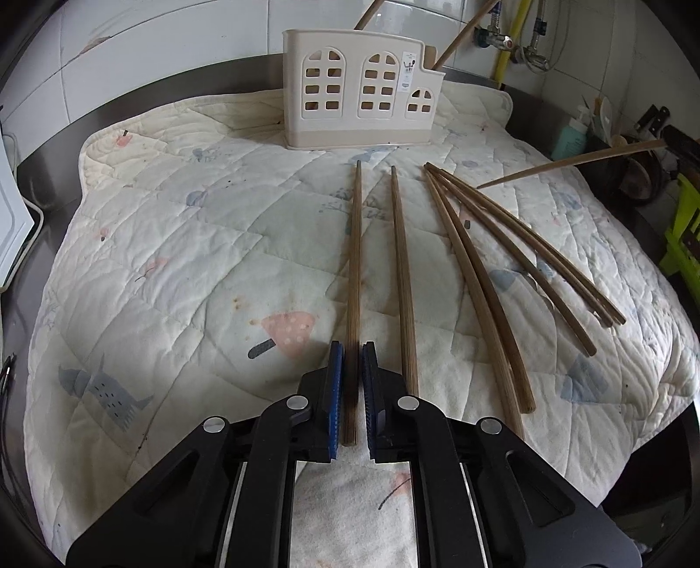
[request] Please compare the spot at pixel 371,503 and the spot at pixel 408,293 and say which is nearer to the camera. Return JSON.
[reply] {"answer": "spot at pixel 371,503"}
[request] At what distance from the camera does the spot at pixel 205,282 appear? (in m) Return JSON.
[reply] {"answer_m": 0.146}
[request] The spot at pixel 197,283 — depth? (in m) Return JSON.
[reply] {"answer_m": 0.145}
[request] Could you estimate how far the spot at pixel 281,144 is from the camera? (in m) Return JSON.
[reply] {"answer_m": 0.285}
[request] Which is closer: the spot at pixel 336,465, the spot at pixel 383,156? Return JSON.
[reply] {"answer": "spot at pixel 336,465"}
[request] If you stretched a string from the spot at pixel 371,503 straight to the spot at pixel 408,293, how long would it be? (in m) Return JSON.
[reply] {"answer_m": 0.111}
